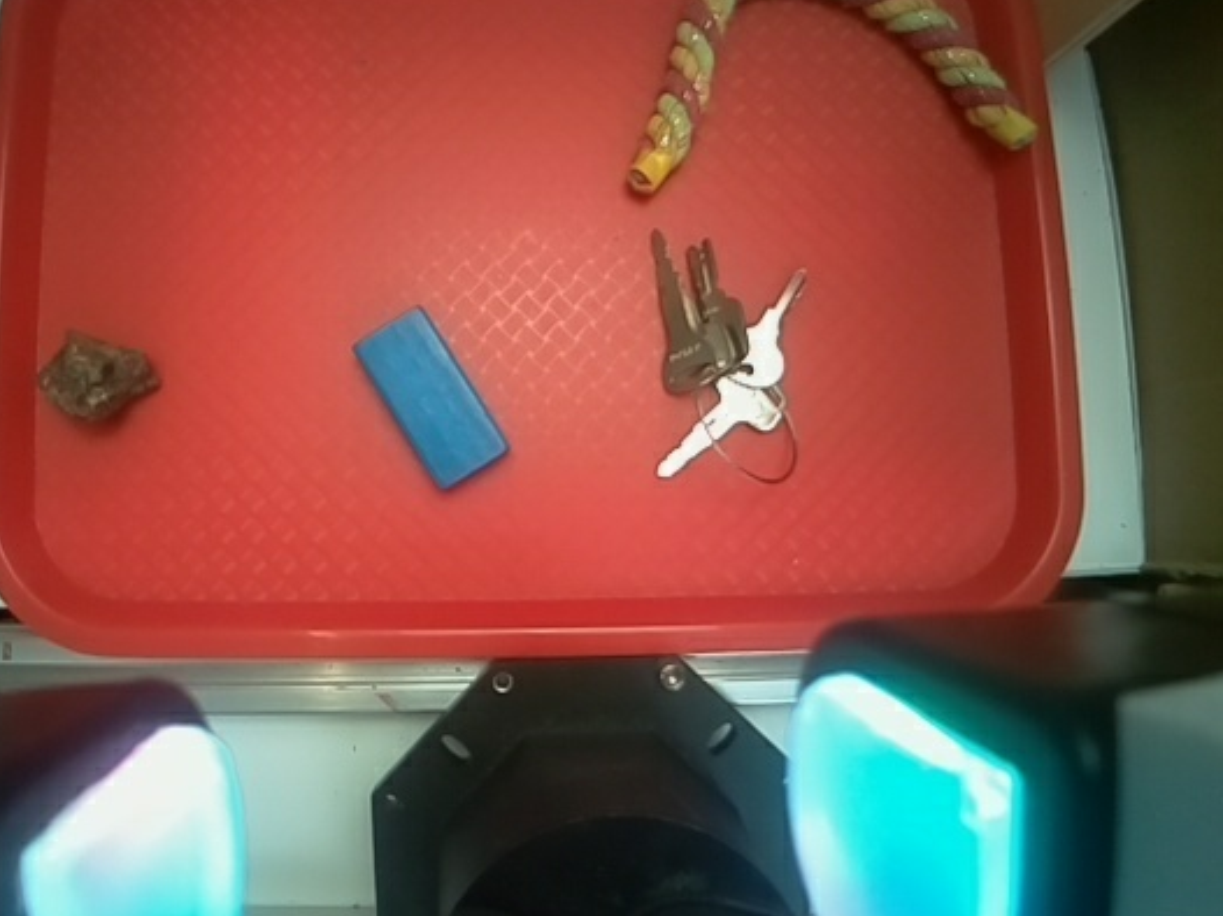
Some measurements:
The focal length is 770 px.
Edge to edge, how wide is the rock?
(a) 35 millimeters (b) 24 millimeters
a
